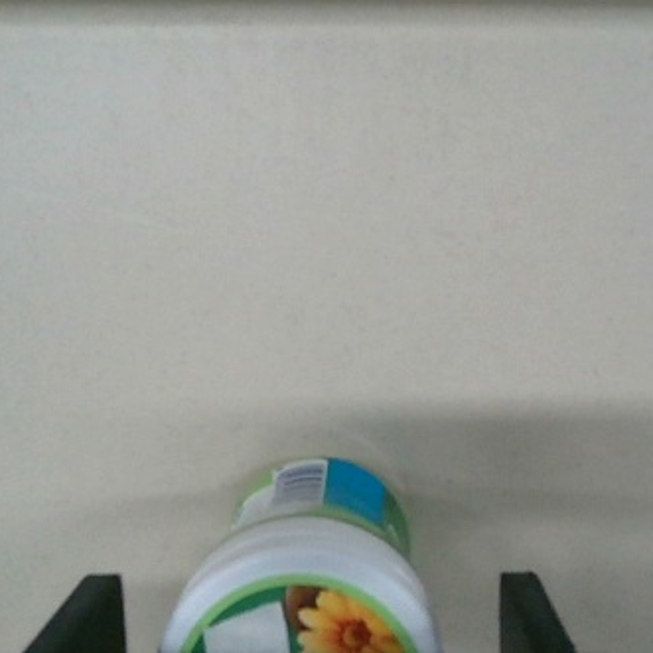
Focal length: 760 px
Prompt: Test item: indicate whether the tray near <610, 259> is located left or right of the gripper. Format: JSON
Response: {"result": "right"}

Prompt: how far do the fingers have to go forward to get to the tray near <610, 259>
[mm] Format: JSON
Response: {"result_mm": 72}

